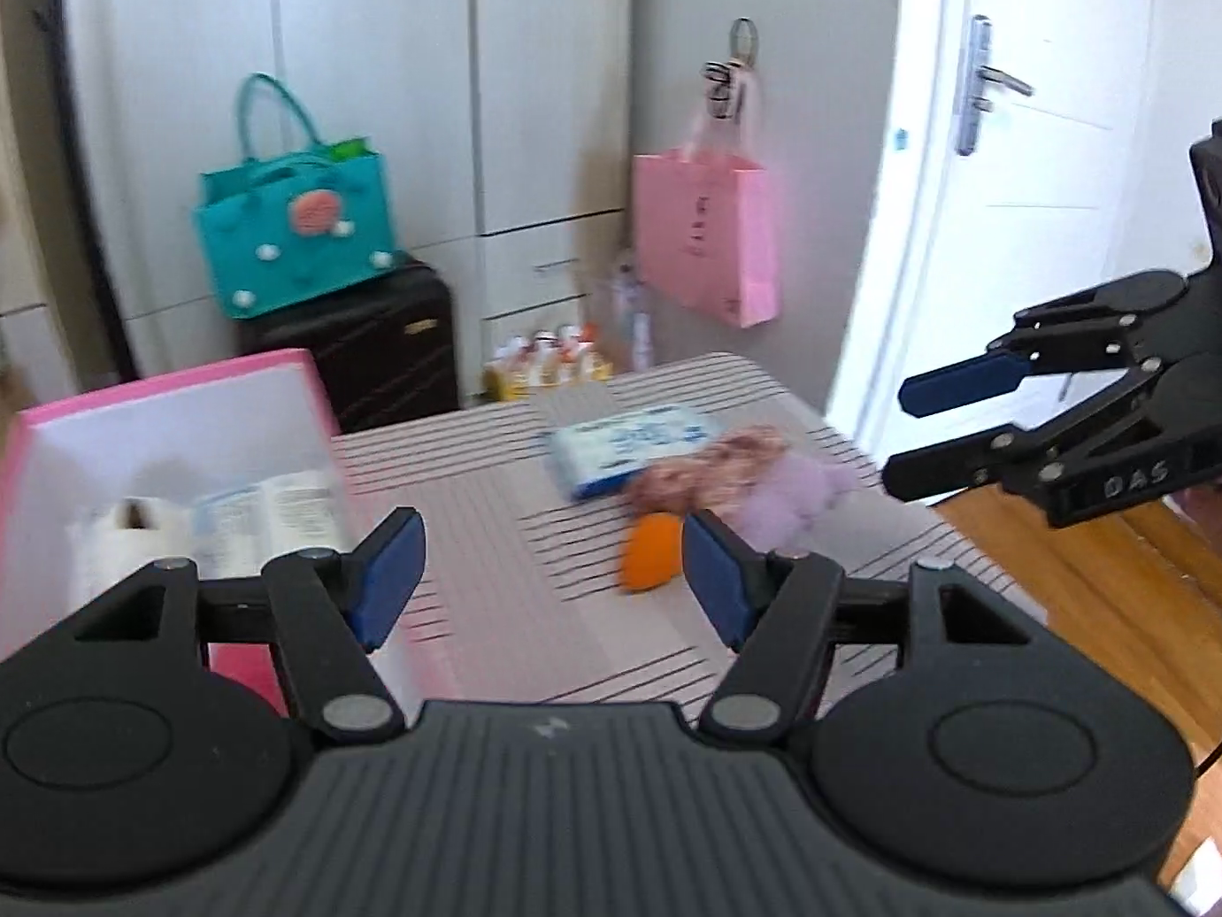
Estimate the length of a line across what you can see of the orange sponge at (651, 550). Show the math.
True span ≈ 4.5 cm
Edges: (650, 588), (652, 513)
Apparent span = √((652 − 650)² + (588 − 513)²) = 75 px
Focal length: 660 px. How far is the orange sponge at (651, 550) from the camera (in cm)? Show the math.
Distance = focal length × true span ÷ apparent span = 660 × 4.5 ÷ 75 = 39.6 cm
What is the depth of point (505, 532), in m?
0.426
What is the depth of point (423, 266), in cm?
111.6
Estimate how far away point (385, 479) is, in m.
0.467
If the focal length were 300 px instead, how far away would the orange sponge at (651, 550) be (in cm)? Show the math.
Distance = focal length × true span ÷ apparent span = 300 × 4.5 ÷ 75 = 18.0 cm
